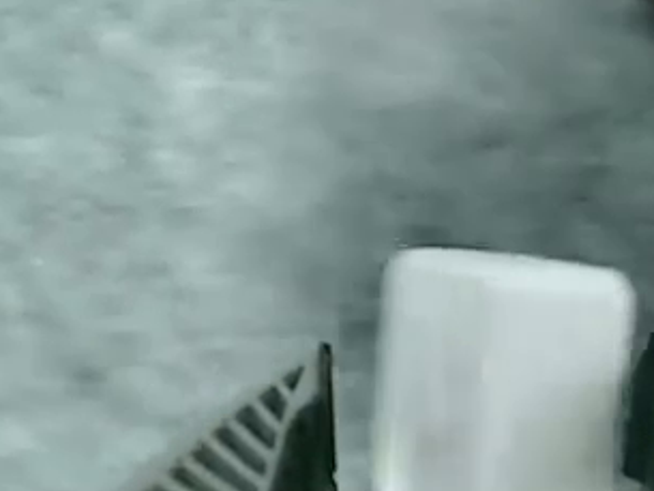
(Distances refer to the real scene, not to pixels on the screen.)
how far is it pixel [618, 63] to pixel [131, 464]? 8.2 centimeters
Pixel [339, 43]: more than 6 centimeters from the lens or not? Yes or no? yes
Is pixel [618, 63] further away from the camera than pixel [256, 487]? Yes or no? yes
